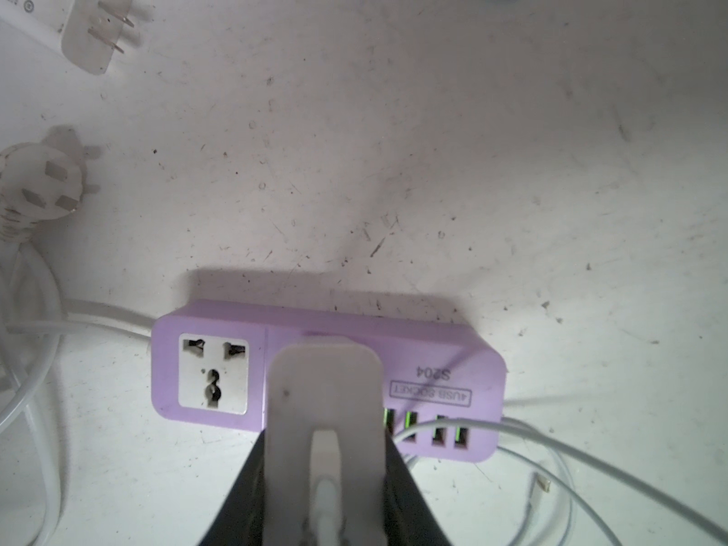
> In this gripper-camera view, which is farther from the fingertips: the white plug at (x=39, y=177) or the purple power strip?
A: the purple power strip
B: the white plug
B: the white plug
> Relative to the photo, should the white plug be pushed down or up so it arrives at the white charger?
A: down
B: up
B: up
> Getting the purple power strip to the white charger means moving it which way on screen, right or left?
A: right
B: left
B: left
> Will the fingertips stop short of the white charger if the gripper is pushed forward 26 centimeters?
A: Yes
B: No
B: No
